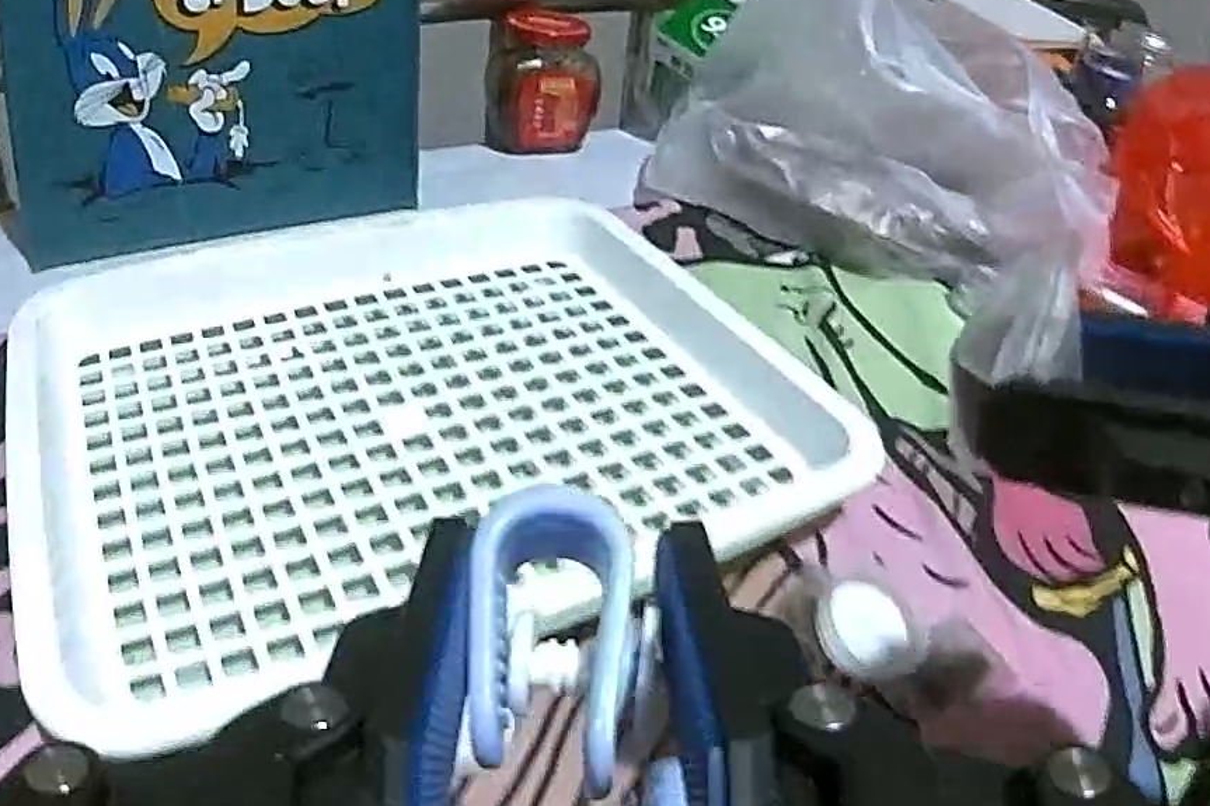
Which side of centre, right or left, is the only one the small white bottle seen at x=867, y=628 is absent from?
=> left
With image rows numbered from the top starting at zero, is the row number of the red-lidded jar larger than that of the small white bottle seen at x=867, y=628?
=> no
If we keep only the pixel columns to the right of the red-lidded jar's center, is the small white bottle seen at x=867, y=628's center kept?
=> yes
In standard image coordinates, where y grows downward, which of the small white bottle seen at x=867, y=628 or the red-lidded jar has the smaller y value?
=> the red-lidded jar
